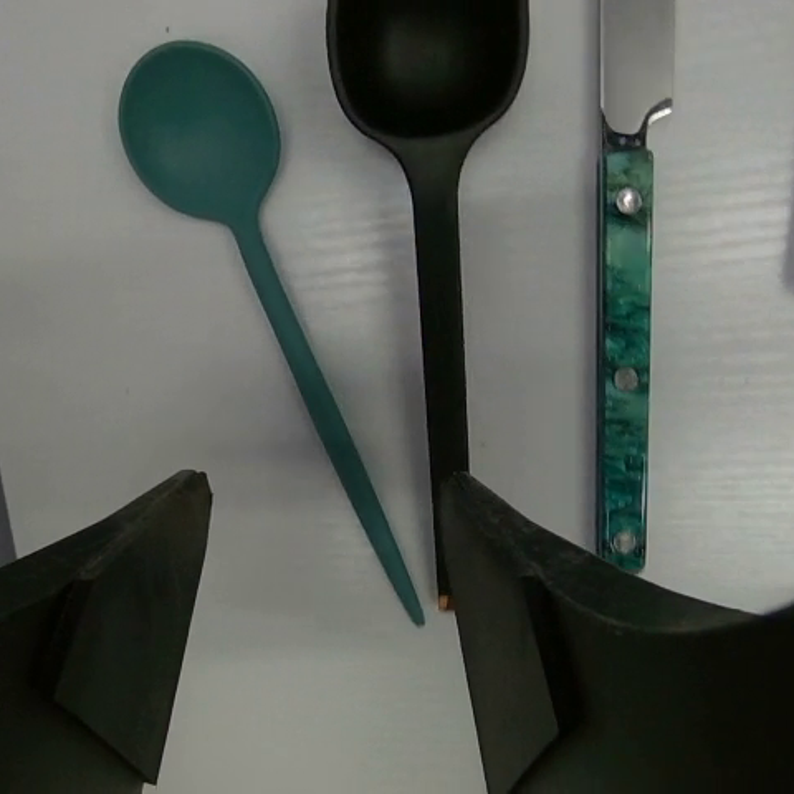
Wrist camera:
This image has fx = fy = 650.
Q1. In the camera image, is it false that the teal spoon near (199, 124) isn't on the black spoon near (427, 73)'s right?
A1. no

Q2. Which would survive longer if the image were gradually cropped from the left: the black spoon near (427, 73) or the teal spoon near (199, 124)?
A2. the black spoon

Q3. If a tool sits on the right side of the knife near (636, 25) in the camera's view and pushes it sideways, will the knife near (636, 25) move away from the gripper?
A3. no

